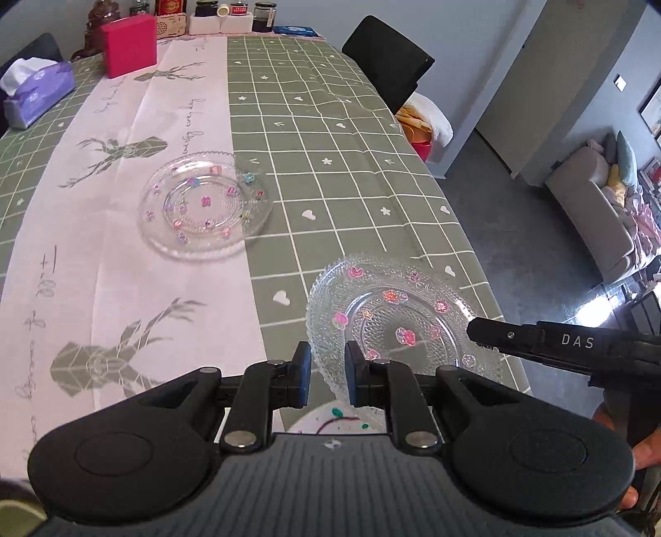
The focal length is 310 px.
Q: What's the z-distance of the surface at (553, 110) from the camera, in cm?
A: Approx. 159 centimeters
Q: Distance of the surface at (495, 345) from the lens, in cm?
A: Approx. 21 centimeters
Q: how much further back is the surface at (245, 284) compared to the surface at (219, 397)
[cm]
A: Approx. 19 centimeters
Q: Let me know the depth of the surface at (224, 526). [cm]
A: Approx. 4 centimeters
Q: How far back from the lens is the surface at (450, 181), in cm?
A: Approx. 180 centimeters
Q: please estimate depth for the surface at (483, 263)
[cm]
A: Approx. 149 centimeters
